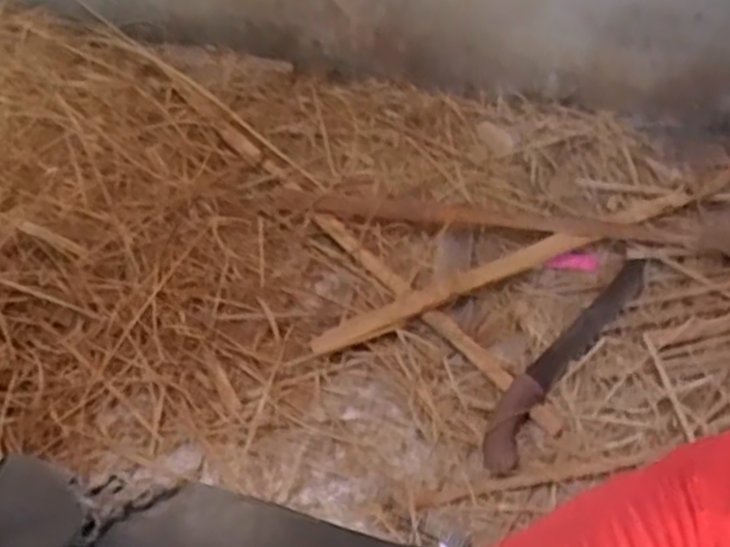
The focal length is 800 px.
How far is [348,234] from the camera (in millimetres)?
1099

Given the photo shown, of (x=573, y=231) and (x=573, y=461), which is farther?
(x=573, y=231)

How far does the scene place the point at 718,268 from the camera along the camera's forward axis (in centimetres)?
112.6

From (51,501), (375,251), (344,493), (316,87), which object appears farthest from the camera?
(316,87)

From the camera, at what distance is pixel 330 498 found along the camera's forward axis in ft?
2.929

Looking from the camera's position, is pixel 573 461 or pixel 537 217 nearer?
pixel 573 461

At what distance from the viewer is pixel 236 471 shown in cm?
88.4

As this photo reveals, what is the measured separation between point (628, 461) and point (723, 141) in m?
0.654

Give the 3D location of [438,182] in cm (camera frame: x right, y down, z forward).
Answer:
(10.9, -13.5, 120.6)

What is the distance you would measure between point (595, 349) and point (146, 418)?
22.03 inches

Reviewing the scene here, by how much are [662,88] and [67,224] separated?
3.102 ft

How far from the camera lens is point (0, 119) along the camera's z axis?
1139mm

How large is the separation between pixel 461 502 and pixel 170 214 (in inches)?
19.75

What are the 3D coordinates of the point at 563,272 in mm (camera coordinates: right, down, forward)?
(272, -1, 1116)

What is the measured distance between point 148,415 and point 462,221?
1.667ft

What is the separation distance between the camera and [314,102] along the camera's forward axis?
125.9 cm

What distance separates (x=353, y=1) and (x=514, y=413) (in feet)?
2.275

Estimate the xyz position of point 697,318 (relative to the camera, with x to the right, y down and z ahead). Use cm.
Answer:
(43.2, 5.9, 106.8)

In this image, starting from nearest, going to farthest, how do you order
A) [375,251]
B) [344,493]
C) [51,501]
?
[51,501] → [344,493] → [375,251]

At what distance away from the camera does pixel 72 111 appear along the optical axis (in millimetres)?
1096

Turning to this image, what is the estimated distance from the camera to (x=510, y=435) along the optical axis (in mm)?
930

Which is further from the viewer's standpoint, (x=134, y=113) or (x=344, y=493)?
(x=134, y=113)

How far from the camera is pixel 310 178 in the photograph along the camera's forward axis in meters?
1.155
